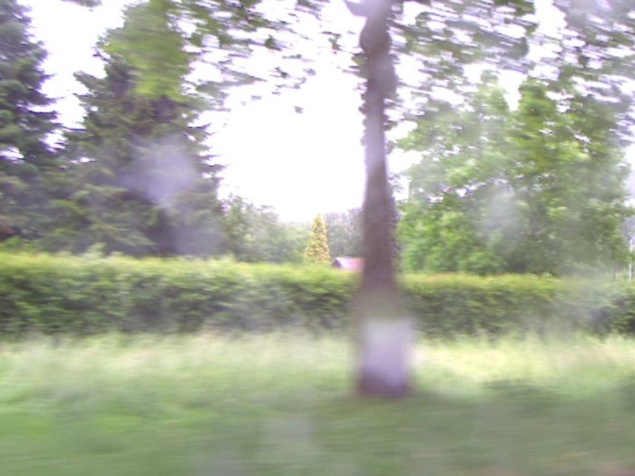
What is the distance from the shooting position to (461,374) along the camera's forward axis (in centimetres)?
1927

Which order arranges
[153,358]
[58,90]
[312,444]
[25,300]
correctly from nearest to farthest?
[312,444] → [153,358] → [25,300] → [58,90]

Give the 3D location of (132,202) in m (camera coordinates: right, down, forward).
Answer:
(-8.74, -1.58, 42.94)

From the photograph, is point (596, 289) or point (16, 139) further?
point (16, 139)

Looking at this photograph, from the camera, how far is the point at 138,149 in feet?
132

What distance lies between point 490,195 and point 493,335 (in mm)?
8513

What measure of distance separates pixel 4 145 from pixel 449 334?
78.8 ft

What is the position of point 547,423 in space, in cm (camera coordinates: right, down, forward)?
(206, 159, 775)

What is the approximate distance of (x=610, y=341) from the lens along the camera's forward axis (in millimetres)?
25010

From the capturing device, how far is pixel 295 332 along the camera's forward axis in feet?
73.4

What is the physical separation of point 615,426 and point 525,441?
41.1 inches

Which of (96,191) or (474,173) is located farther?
(96,191)

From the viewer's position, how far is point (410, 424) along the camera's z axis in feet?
22.8

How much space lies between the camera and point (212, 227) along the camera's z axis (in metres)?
42.7

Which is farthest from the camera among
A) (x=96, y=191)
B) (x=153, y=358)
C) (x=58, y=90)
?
(x=58, y=90)

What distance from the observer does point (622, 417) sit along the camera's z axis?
7733 millimetres

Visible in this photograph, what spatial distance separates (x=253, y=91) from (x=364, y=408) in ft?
22.7

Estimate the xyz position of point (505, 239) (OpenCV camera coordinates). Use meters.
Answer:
(7.02, 0.08, 32.68)

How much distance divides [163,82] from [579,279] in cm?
1837

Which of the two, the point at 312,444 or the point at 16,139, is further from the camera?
the point at 16,139

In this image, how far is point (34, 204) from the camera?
1650 inches

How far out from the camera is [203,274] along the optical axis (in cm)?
2399

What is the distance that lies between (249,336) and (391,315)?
12002mm
